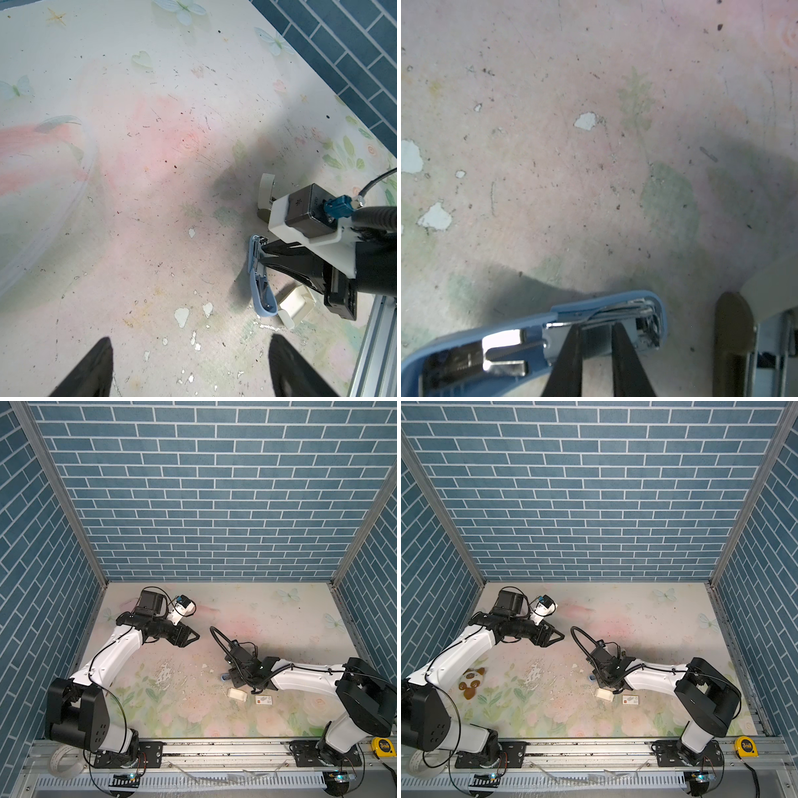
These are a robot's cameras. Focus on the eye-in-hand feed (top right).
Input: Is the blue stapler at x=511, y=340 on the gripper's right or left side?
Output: Left
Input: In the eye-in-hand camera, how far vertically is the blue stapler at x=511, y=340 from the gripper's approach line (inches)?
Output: 0.3 inches down
